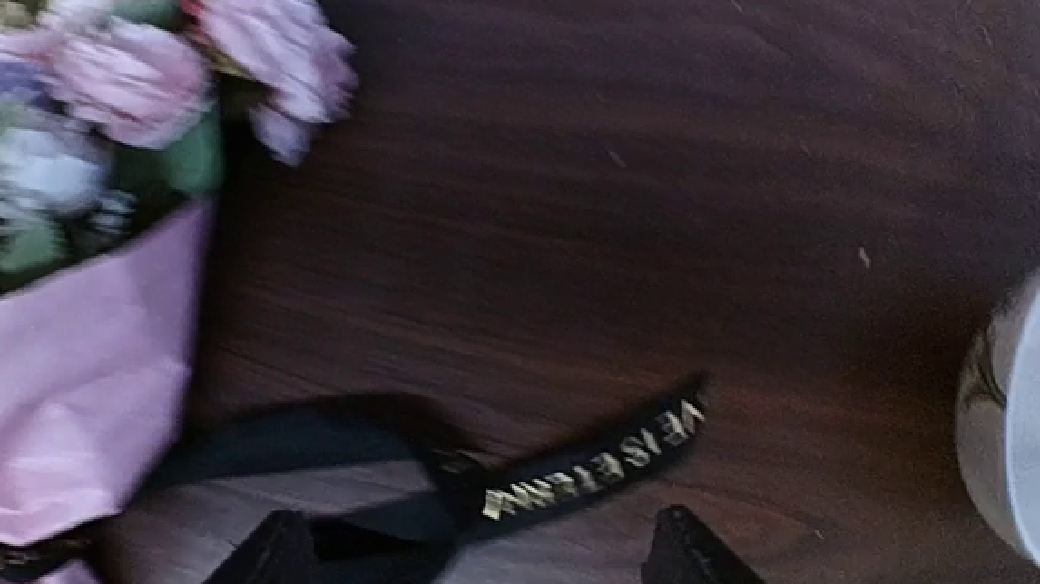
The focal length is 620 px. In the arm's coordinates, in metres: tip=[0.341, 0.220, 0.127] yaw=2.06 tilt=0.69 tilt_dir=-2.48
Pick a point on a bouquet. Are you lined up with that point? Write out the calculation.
Bouquet: at (46, 198)
Going straight down, the gripper lands at: (526, 456)
Offset right in the picture ≈ -0.138 m
Offset up in the picture ≈ 0.078 m
Picture right, in the arm's axes = (cos(yaw), sin(yaw)) = (cos(2.06), sin(2.06)) = (-0.470, 0.883)
Picture up, in the arm's axes = (-sin(yaw), cos(yaw)) = (-0.883, -0.470)
Move = offset right × picture right + offset up × picture up = -0.138 × (-0.470, 0.883) + 0.078 × (-0.883, -0.470) = (-0.004, -0.159) m
New position = tip + move = (0.341, 0.220) + (-0.004, -0.159) = (0.337, 0.061) m
Length of the move = √((-0.004)² + (-0.159)²) = 0.159 m
Lined up (within 0.02 m)? 0.159 ≥ 0.02, so no
